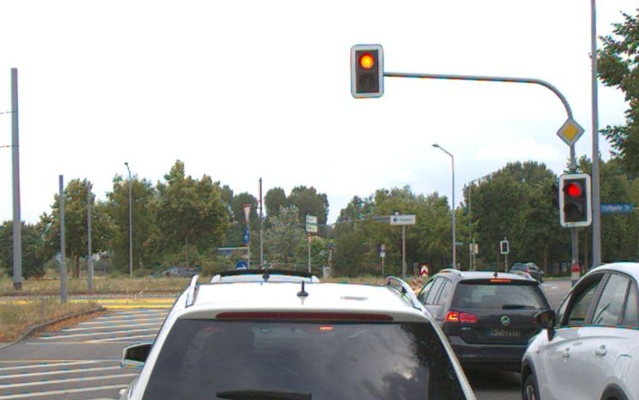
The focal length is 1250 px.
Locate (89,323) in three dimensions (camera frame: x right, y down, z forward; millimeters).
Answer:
(-5445, 2786, 29440)

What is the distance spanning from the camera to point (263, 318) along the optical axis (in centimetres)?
509

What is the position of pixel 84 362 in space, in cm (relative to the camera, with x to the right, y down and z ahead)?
(-362, 238, 1912)

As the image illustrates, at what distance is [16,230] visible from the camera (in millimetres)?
50298

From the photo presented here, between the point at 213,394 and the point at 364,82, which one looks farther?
the point at 364,82

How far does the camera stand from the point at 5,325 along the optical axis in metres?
25.1

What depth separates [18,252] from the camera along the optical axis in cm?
5032

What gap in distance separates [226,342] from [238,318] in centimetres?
11

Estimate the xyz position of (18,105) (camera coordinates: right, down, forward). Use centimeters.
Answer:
(-1216, -363, 5069)

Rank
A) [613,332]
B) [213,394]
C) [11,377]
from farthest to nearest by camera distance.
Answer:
[11,377] → [613,332] → [213,394]

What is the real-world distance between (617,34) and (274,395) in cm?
3205

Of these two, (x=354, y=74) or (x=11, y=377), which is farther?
(x=354, y=74)

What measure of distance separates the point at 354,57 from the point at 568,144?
452cm

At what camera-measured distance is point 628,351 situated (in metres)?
8.43

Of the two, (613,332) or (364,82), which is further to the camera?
(364,82)

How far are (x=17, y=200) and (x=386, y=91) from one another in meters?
29.0

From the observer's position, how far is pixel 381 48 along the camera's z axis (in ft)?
81.6

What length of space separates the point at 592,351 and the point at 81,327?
20.0 m

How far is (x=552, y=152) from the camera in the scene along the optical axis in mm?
24921

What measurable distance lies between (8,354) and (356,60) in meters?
8.84

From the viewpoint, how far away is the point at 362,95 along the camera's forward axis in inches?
980

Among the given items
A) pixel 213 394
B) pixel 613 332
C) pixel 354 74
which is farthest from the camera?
pixel 354 74

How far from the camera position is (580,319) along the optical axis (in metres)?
10.7
